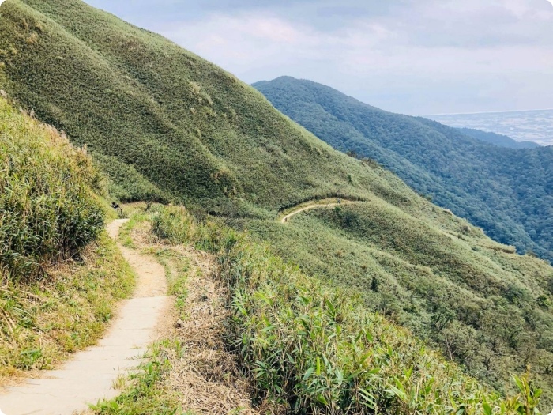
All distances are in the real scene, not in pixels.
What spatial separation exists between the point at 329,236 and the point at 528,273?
4074 centimetres

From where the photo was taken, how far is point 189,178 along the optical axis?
44.1m

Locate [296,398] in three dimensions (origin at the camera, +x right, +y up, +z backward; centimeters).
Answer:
(29, -272, -475)

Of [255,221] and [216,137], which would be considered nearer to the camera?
[255,221]

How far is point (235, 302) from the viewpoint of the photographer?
6.84m

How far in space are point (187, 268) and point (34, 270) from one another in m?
4.36

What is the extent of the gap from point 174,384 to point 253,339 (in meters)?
1.29

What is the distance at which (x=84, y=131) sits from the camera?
126ft

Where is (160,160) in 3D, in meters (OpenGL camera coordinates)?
(-14.92, 6.01, -42.81)

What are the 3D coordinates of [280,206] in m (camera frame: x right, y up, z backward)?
(0.66, 0.12, -50.72)

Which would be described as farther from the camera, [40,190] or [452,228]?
[452,228]

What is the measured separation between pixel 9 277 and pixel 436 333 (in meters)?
33.8

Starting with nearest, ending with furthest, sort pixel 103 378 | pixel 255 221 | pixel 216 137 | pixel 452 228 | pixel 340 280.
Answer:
pixel 103 378 < pixel 340 280 < pixel 255 221 < pixel 216 137 < pixel 452 228

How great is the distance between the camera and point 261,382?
5.00 meters

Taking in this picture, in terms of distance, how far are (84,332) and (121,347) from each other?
86 cm

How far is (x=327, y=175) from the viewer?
208ft

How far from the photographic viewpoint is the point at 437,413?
4.02m

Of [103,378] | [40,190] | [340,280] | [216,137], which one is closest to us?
[103,378]

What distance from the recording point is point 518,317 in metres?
41.7

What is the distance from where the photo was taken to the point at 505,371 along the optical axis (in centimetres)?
2841

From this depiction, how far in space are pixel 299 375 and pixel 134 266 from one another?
798 centimetres

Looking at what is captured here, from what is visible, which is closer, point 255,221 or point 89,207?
point 89,207

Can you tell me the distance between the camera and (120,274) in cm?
923
